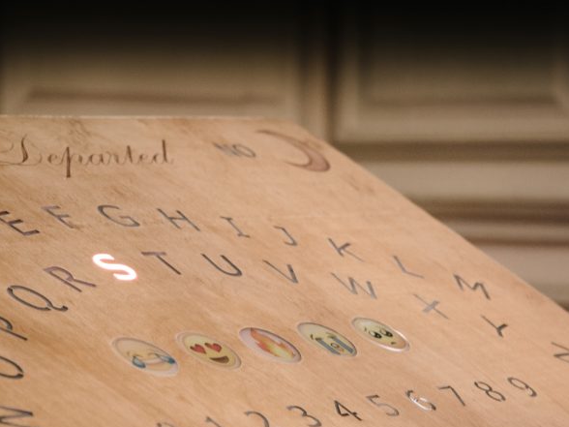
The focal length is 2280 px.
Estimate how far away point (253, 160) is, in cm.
209.7
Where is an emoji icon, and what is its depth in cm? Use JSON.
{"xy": [146, 356], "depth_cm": 169.7}
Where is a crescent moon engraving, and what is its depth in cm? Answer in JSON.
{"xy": [305, 149], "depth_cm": 217.4}
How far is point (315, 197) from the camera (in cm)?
207.9
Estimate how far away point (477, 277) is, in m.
2.062
